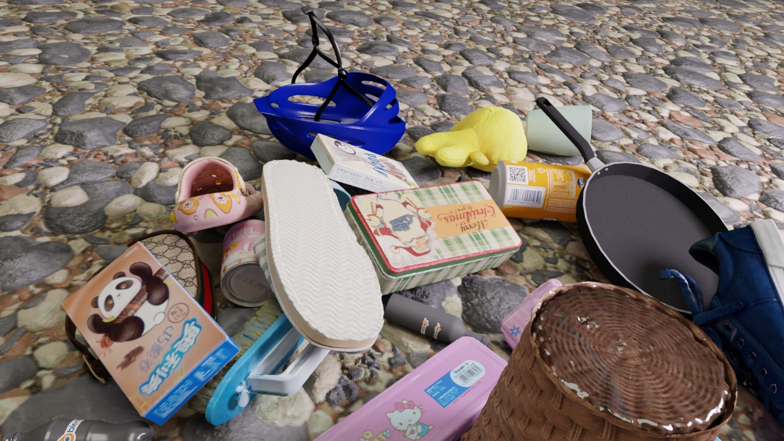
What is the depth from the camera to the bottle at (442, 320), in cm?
59.7
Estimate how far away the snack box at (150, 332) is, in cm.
49.2
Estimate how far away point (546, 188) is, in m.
0.751
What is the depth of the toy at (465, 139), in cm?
88.1
